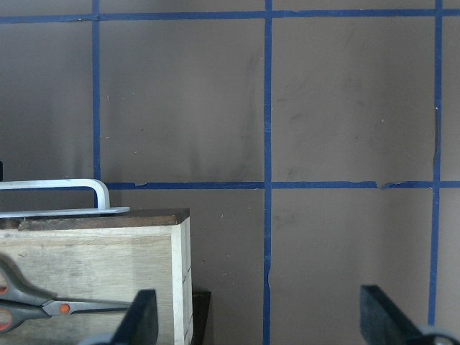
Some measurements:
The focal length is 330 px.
1. The scissors: left or right of the hand?
Options: left | right
left
2. The handle at (13, 314): left or right of the hand?
Options: right | left
left
3. Which direction, up or down in its own view, must the hand go to point right at the scissors?
Options: down | up
down
